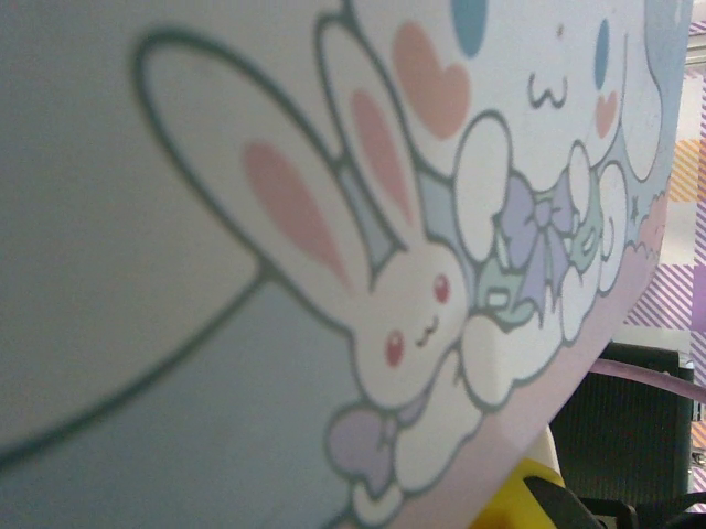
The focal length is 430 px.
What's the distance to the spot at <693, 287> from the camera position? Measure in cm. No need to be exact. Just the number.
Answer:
58
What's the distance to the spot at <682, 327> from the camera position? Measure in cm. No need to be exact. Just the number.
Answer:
58
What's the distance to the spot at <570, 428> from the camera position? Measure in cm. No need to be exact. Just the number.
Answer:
46
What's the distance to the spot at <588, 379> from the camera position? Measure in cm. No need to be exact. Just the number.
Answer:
45
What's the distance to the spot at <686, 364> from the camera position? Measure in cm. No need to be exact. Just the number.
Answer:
45
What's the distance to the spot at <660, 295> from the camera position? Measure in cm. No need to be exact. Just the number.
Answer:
59
